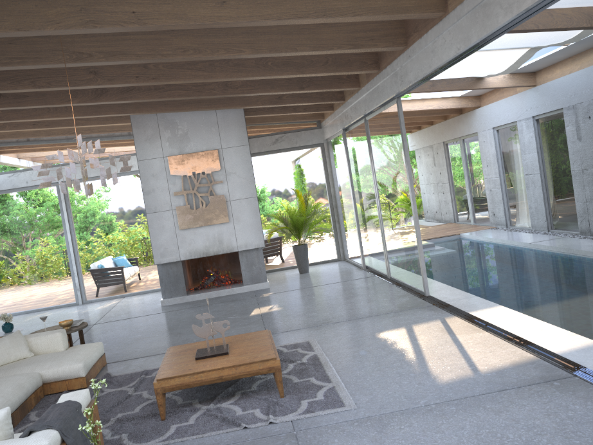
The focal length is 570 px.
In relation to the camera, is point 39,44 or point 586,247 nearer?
point 39,44

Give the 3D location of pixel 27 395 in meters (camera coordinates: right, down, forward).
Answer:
(-2.53, 1.63, 5.34)

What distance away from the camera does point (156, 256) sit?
10.4 m

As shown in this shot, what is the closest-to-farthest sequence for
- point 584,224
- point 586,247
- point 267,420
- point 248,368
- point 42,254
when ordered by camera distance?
point 267,420 < point 248,368 < point 586,247 < point 584,224 < point 42,254

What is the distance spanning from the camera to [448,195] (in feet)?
57.0

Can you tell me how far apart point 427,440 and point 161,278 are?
7.62 m

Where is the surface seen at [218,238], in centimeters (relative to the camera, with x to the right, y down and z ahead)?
(-144, 29, 1048)

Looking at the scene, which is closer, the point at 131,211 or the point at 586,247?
the point at 586,247

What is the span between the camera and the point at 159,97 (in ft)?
27.9

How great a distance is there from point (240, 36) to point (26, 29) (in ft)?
7.39

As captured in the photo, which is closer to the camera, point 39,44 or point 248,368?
point 248,368

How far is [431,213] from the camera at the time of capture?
19.1 m

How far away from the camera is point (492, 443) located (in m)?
3.49

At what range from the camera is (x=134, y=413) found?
492 centimetres

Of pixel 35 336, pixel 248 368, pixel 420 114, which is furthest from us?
pixel 420 114

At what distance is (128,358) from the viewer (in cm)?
692

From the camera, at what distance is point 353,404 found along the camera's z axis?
439 cm

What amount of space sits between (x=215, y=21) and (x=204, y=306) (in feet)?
18.6

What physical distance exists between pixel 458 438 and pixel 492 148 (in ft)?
38.0

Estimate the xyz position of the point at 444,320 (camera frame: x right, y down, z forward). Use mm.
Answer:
(1670, 1105, 6467)

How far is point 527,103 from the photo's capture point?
40.1 feet

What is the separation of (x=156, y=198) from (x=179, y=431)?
6487 millimetres

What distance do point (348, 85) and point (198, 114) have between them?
9.87 feet
